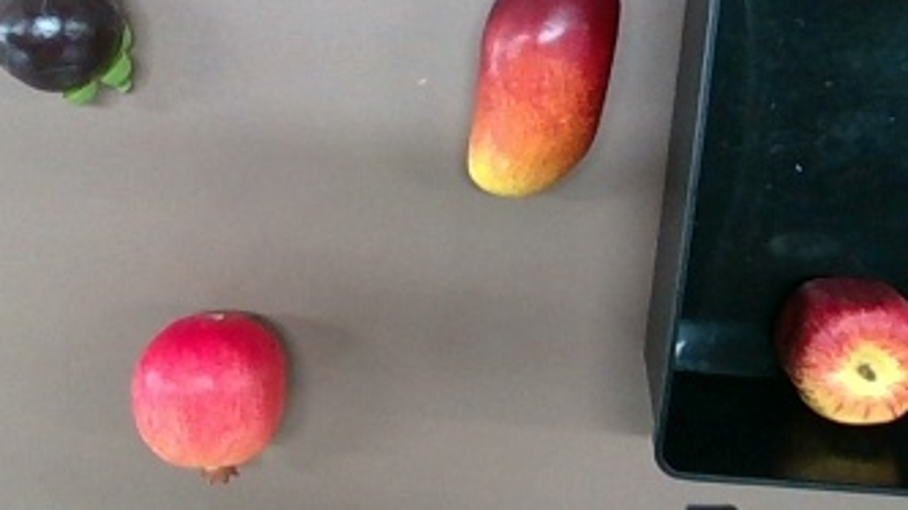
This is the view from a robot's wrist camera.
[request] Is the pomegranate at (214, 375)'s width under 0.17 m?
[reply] yes
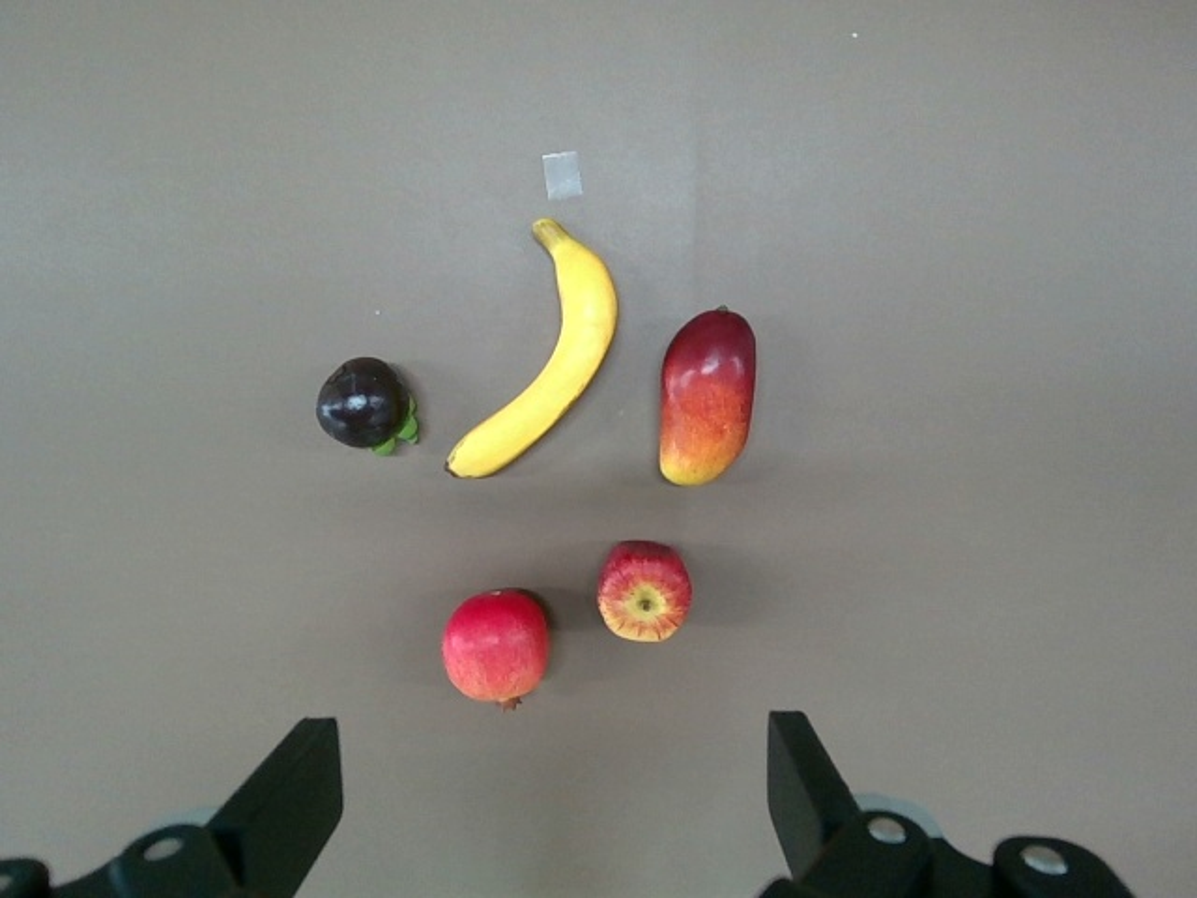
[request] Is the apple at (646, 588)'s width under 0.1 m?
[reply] yes
